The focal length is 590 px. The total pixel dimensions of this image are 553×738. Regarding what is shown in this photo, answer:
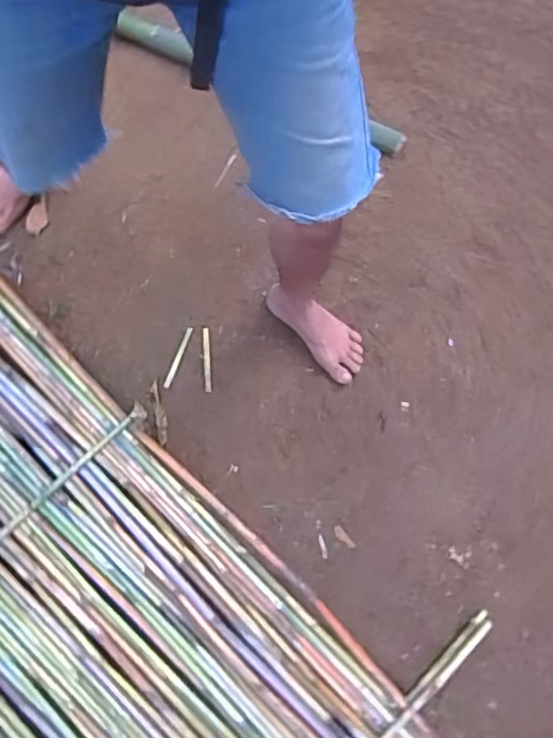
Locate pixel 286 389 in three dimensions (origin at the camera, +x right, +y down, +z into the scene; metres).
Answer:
(0.019, 0.039, 1.161)

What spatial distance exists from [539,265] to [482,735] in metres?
0.877

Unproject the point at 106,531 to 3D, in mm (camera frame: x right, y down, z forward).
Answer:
(-296, 281, 1026)

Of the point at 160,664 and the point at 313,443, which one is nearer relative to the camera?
the point at 160,664

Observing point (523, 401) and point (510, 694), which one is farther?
point (523, 401)

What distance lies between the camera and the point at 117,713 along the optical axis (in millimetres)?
999

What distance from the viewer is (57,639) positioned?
1.006m

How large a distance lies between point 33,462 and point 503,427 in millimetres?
884

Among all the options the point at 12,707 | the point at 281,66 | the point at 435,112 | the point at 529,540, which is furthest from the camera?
the point at 435,112

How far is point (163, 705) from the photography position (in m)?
1.005

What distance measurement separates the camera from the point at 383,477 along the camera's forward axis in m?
1.142

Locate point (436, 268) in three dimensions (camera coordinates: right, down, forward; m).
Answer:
(0.331, -0.209, 1.222)

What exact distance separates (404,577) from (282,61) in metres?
0.888

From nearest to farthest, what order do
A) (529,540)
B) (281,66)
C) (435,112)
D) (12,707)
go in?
(281,66), (12,707), (529,540), (435,112)

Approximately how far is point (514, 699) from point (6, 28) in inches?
48.01

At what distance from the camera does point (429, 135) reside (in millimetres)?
1285

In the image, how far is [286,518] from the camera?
1.121 metres

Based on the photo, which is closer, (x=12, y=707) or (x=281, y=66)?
(x=281, y=66)

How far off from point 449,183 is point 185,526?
0.887 m

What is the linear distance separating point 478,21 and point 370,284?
0.677m

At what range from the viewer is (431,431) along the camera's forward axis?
3.824 feet

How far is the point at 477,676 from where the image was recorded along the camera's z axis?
3.491 ft

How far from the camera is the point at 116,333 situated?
1172mm
